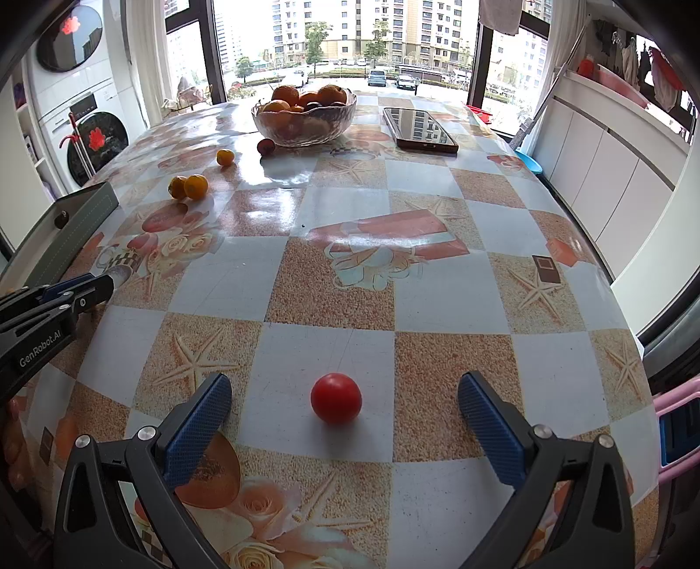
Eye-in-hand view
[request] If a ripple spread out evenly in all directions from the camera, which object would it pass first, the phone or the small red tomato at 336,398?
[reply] the small red tomato
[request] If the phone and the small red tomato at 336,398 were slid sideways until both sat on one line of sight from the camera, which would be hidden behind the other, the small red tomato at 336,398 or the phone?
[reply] the phone
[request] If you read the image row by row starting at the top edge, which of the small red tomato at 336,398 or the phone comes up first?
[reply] the phone
